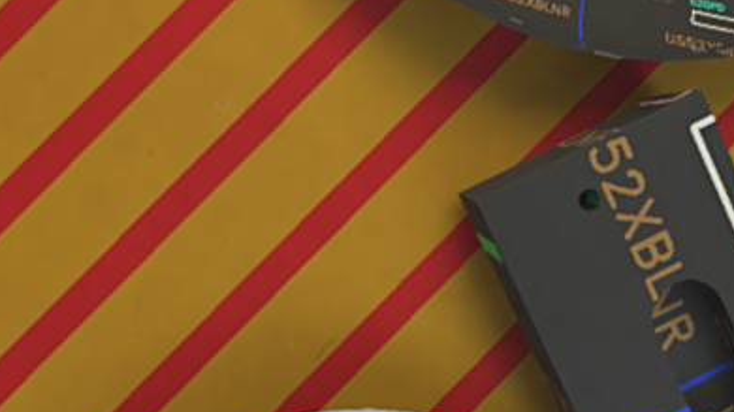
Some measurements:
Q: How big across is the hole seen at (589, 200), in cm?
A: 0.6
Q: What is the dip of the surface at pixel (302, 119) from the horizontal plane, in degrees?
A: 0
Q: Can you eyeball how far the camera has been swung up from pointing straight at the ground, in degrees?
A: 7
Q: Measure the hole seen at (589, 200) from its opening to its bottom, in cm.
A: 1.0
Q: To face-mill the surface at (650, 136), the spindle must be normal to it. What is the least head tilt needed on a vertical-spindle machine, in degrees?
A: 0
